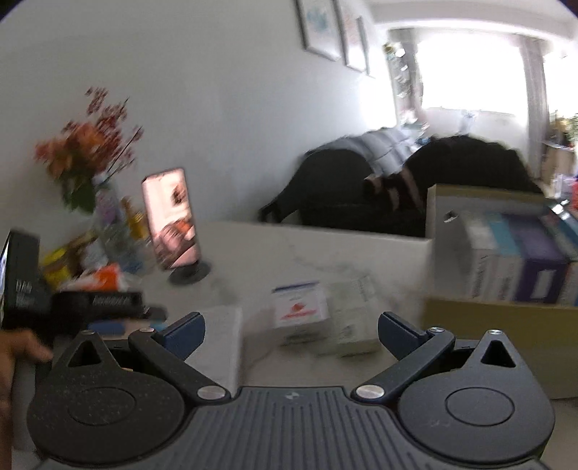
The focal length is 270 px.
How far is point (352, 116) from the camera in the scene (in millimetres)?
1905

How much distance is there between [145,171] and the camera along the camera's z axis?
669 millimetres

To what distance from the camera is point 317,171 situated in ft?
3.697

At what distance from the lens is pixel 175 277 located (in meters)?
0.473

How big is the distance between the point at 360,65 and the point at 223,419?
2.673m

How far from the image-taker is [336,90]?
5.354 feet

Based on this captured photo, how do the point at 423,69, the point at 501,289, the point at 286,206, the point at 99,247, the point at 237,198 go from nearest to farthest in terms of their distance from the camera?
the point at 501,289 → the point at 99,247 → the point at 237,198 → the point at 286,206 → the point at 423,69

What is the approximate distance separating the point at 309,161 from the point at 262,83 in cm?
41.5

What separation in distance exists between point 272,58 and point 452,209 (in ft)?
3.695

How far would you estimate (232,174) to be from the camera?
0.975 metres

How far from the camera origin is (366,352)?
0.875 ft

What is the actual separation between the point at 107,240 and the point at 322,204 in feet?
2.938

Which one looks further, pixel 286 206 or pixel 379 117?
pixel 379 117

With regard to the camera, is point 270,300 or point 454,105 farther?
point 454,105

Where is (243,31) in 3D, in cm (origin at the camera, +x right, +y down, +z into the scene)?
(-20.6, -91.7, 85.4)

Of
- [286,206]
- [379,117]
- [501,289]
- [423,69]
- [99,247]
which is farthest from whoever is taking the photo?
[423,69]

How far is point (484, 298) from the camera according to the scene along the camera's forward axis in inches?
10.85

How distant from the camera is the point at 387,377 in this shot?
0.063 m

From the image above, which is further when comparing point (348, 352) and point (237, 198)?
point (237, 198)

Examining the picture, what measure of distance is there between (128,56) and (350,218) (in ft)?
3.403

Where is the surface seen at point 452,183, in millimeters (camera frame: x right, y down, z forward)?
(532, -221, 768)

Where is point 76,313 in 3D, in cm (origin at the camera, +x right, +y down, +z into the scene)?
(-16.9, 5.0, 15.8)

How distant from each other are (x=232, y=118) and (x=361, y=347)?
0.936 meters
